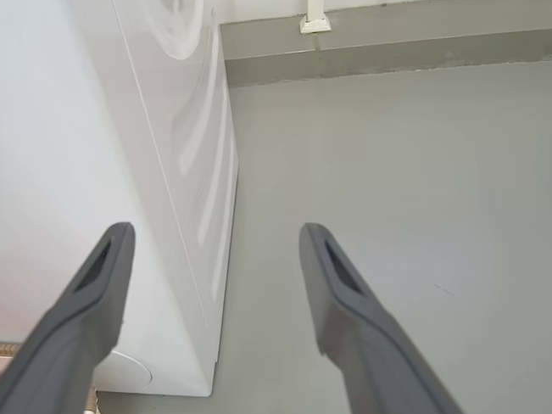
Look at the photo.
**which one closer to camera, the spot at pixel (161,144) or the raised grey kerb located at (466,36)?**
the spot at pixel (161,144)

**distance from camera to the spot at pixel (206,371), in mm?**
408 mm

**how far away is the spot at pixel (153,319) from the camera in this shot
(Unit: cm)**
33.0 cm

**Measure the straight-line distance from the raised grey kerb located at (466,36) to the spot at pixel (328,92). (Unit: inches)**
11.9 in

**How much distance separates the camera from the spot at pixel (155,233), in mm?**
268 mm

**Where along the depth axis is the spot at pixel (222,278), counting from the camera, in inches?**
19.9 in

